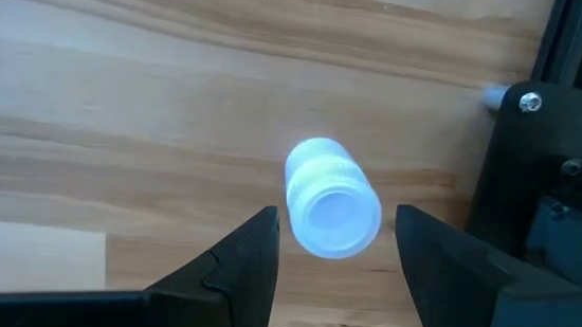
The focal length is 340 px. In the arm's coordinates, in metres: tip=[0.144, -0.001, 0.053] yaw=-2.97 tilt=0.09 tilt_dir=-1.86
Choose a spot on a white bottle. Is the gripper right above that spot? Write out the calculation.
White bottle: at (329, 198)
Going straight down, the gripper lands at: (338, 205)
Gap right in the picture ≈ -0.003 m
Gap up in the picture ≈ 0.002 m
Picture right, in the arm's axes = (cos(yaw), sin(yaw)) = (cos(-2.97), sin(-2.97)) = (-0.985, -0.171)
Picture up, in the arm's axes = (-sin(yaw), cos(yaw)) = (0.171, -0.985)
Move = gap right × picture right + gap up × picture up = -0.003 × (-0.985, -0.171) + 0.002 × (0.171, -0.985) = (0.003, -0.001) m
Goal = tip + move = (0.144, -0.001) + (0.003, -0.001) = (0.147, -0.002) m
Distance to move = √(0.003² + (-0.001)²) = 0.003 m
Lined up (within 0.02 m)? 0.003 < 0.02, so yes
